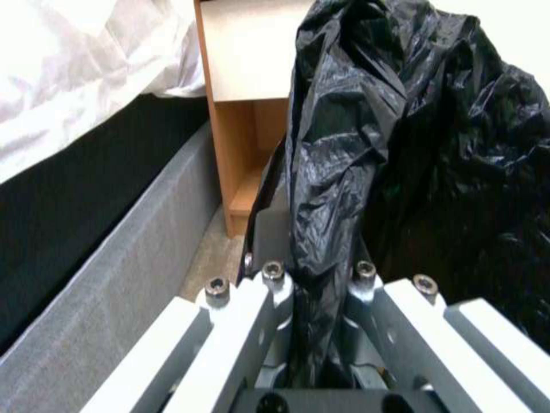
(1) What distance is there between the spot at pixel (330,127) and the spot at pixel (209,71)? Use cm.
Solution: Taking depth into account, the spot at pixel (330,127) and the spot at pixel (209,71) are 53.4 centimetres apart.
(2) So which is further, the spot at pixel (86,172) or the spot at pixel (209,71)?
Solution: Comparing the spot at pixel (86,172) with the spot at pixel (209,71), the object at greater depth is the spot at pixel (209,71).
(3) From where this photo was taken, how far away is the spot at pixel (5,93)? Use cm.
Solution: The depth of the spot at pixel (5,93) is 25.0 centimetres.
